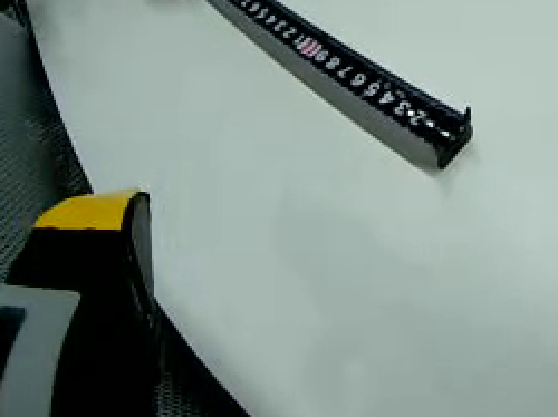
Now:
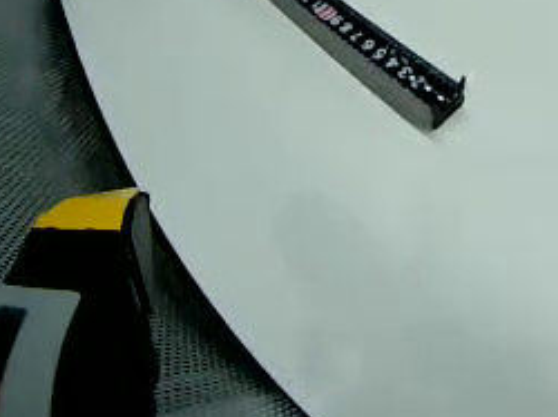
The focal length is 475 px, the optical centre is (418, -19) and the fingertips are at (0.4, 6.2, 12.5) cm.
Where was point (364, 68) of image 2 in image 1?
[357, 107]
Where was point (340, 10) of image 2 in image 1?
[324, 43]
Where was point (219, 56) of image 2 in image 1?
[201, 105]
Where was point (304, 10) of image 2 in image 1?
[287, 47]
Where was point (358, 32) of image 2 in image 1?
[346, 66]
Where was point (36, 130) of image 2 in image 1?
[19, 192]
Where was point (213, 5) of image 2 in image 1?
[193, 47]
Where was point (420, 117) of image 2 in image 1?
[424, 158]
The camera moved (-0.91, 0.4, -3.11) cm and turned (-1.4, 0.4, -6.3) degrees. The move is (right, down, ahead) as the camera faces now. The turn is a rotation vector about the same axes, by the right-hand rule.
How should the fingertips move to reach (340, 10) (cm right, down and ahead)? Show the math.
Match in image 1: (324, 43)
Lens distortion: small
Corrected for the turn = (324, 43) rotated by (1.4, -0.4, 6.3) degrees = (315, 20)
Parallax in x = 315 - 340 = -25 px
Pixels from centre = 315 - 418 = -103 px
Depth = (focal length × move right - pixels from centre × move ahead) / parallax = (475 × (-0.91) - (-103) × (-3.11)) / (-25) = (-432.25 - 320.33) / (-25) = -752.58 / (-25) = 30.1 cm
Right of the camera = (x - centre x) × depth / focal length = (340 - 418) × 30.1 / 475 = -4.9 cm
Down from the camera = (y - centre y) × depth / focal length = (10 - (-19)) × 30.1 / 475 = 1.8 cm
Offset = (right, down, depth) - fingertips = (-4.9, 1.8, 30.1) - (0.4, 6.2, 12.5) = (-5.3, -4.4, 17.6) cm
Between the fingers? no
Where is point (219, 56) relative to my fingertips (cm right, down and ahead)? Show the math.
Match in image 1: (201, 105)
Lens distortion: too large to triangulate
Depth ≈ 28.1 cm
Right of the camera ≈ -12.6 cm
Down from the camera ≈ 4.8 cm
Offset = (right, down, depth) - fingertips = (-12.6, 4.8, 28.1) - (0.4, 6.2, 12.5) = (-13.0, -1.4, 15.6) cm
Between the fingers? no
